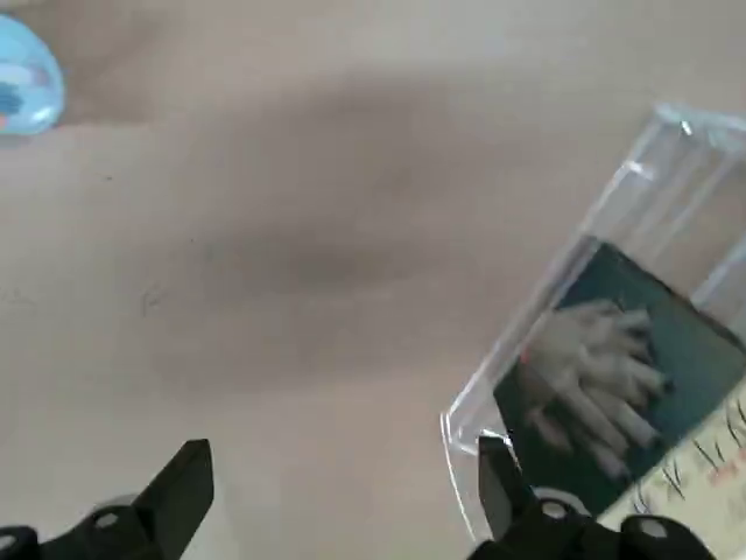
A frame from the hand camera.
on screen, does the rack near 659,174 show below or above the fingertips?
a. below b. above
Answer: b
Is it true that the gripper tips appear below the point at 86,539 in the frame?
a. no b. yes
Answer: a
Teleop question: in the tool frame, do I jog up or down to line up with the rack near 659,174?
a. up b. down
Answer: a
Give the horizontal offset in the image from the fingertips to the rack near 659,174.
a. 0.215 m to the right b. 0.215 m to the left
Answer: a
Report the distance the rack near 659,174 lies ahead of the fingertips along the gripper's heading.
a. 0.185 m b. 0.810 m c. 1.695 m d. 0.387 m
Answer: a
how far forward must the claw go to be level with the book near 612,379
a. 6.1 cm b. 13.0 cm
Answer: b
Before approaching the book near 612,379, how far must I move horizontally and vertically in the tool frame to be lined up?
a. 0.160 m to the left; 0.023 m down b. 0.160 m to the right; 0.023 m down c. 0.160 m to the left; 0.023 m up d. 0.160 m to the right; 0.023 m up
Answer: b
